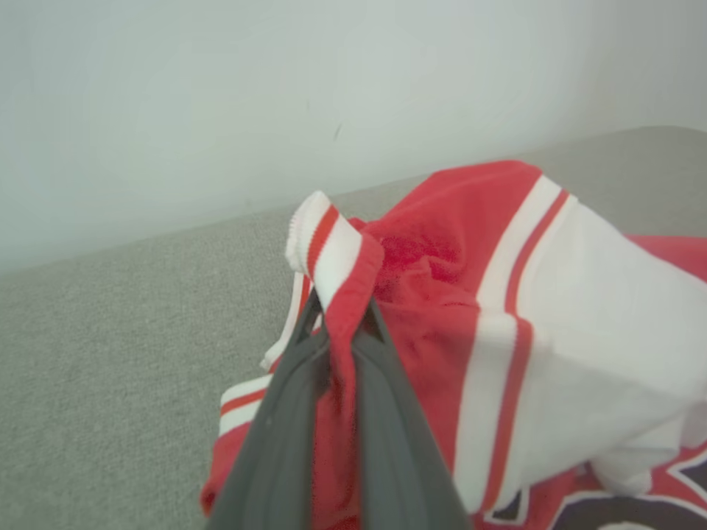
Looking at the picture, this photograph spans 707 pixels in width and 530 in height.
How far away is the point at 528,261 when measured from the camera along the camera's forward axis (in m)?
0.140

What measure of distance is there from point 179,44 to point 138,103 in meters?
0.070

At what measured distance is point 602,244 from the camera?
147 mm

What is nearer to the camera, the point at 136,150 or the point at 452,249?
the point at 452,249

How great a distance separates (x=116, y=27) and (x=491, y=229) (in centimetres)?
37.1

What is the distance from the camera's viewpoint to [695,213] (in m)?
0.302

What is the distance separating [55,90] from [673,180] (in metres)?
0.601

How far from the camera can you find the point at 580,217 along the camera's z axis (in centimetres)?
15.4

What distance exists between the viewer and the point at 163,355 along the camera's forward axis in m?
0.178

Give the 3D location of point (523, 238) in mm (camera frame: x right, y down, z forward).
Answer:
(67, -10, 145)

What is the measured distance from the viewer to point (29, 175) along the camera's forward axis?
337 mm

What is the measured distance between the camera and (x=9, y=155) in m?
0.321

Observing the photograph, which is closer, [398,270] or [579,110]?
[398,270]

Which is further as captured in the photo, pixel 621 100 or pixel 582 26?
pixel 621 100

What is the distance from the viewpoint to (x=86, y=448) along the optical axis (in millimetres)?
138

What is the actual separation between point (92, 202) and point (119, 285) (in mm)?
216

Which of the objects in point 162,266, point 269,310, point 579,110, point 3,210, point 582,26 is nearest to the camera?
point 269,310

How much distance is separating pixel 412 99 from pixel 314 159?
14.7cm

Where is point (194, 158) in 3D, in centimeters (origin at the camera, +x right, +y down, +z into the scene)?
(-18.0, -12.0, 39.8)

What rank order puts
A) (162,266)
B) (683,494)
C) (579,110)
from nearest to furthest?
(683,494)
(162,266)
(579,110)

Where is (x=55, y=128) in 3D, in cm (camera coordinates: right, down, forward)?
(-28.8, -13.3, 32.7)

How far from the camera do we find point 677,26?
574 millimetres

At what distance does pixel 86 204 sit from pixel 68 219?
0.028m
